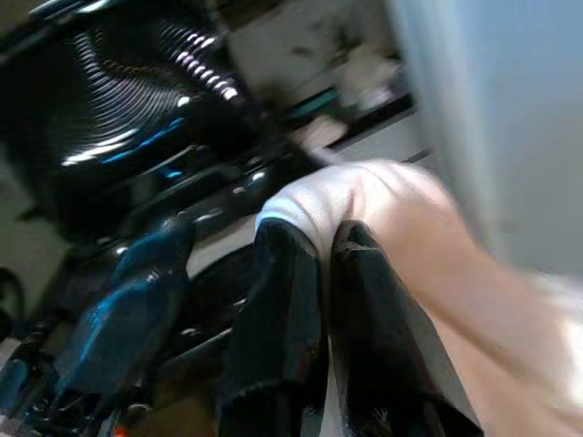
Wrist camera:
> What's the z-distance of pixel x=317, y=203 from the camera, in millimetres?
approx. 92 millimetres
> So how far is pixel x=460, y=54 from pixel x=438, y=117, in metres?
approx. 0.061 metres
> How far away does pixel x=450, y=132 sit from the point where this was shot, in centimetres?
approx. 34.4 centimetres
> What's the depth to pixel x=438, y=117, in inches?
approx. 13.8 inches
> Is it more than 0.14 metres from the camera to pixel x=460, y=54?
yes
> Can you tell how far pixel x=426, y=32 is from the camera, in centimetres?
approx. 32.2 centimetres
